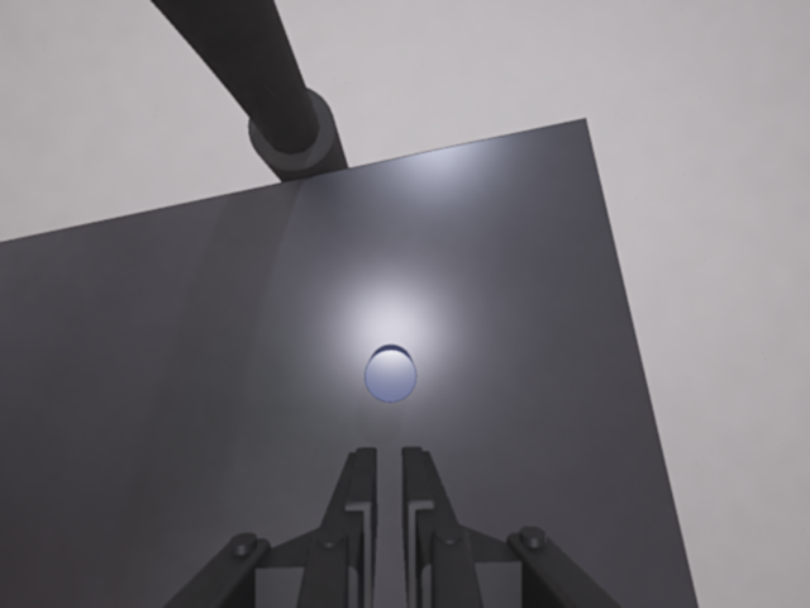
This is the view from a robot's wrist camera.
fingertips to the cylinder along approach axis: 26 cm
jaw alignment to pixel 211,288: left 19 cm and up 7 cm
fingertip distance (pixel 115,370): 45 cm
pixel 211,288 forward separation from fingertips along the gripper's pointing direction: 35 cm
